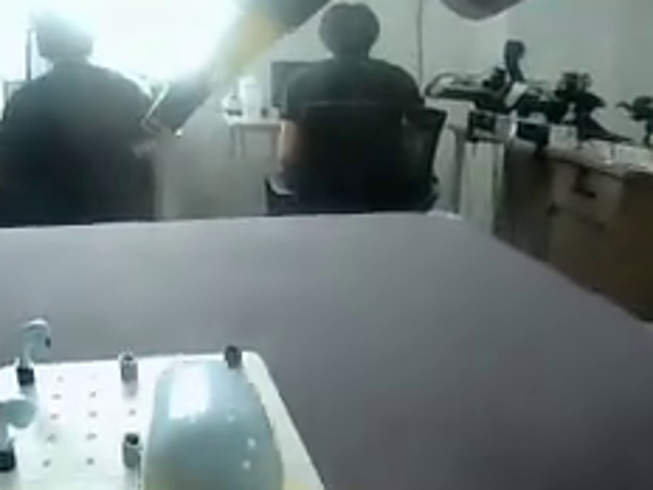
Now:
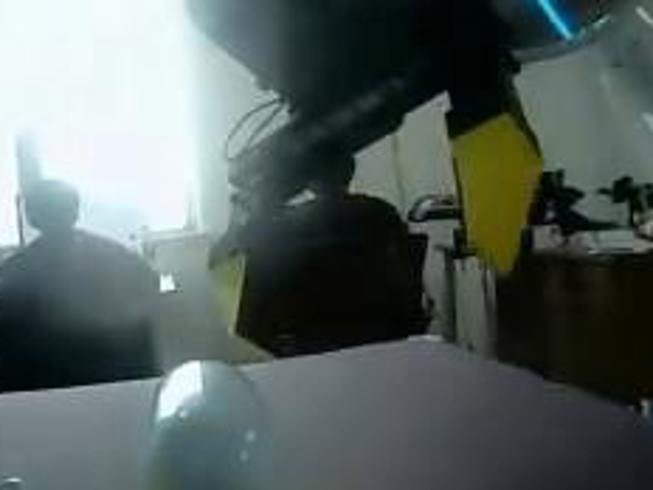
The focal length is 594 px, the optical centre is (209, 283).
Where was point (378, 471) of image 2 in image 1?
[407, 350]
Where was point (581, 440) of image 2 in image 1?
[605, 353]
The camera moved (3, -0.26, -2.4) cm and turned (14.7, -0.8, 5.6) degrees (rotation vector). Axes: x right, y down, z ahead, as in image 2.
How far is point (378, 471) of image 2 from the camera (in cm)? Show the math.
Same point in image 1: (407, 350)
Lens distortion: too large to triangulate
Depth ≈ 37.8 cm
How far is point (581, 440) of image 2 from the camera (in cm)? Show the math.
Same point in image 1: (605, 353)
Lens distortion: too large to triangulate
Depth ≈ 36.0 cm
